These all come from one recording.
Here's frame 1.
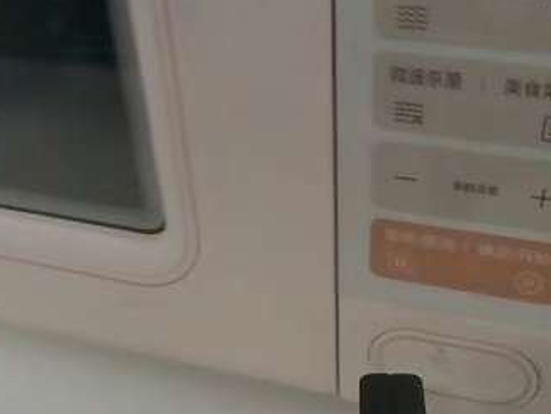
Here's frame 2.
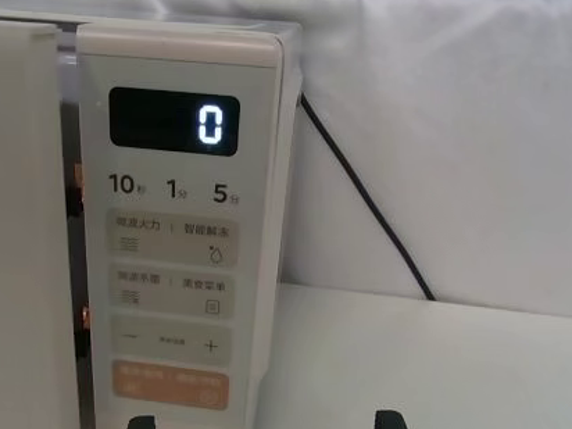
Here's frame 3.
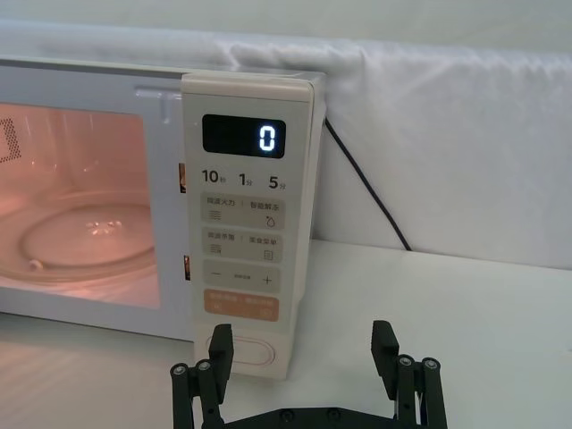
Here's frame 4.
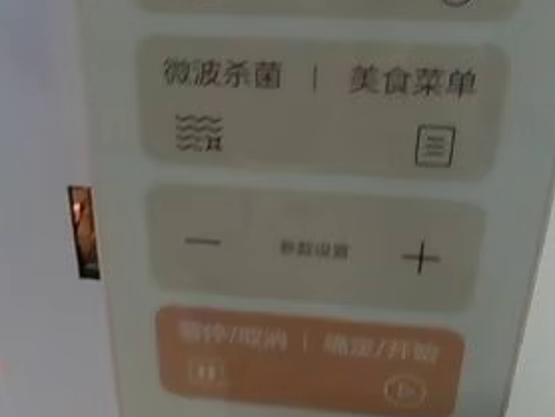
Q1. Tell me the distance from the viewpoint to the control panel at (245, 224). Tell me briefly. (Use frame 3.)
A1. Looks like 24.9 centimetres.

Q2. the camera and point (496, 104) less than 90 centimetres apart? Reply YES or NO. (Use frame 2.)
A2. YES.

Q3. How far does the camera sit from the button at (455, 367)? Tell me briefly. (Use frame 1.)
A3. Roughly 22.9 centimetres from the viewpoint.

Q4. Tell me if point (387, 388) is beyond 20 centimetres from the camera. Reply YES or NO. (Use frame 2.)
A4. YES.

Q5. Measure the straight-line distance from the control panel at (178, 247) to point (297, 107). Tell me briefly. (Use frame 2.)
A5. The distance is about 30.7 centimetres.

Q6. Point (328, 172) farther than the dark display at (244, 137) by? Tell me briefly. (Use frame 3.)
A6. 31.8 centimetres more distance.

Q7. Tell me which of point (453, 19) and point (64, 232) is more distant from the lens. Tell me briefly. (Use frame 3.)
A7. It's point (453, 19).

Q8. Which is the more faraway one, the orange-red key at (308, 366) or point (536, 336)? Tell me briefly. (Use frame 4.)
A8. Point (536, 336).

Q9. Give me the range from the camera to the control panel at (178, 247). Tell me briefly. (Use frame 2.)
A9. The control panel at (178, 247) sits about 24.2 centimetres away.

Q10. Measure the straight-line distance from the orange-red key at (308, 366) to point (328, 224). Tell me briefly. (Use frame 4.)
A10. Somewhere around 3.3 centimetres.

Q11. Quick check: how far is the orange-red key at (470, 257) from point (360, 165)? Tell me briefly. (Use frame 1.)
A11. It comes to 4.4 centimetres.

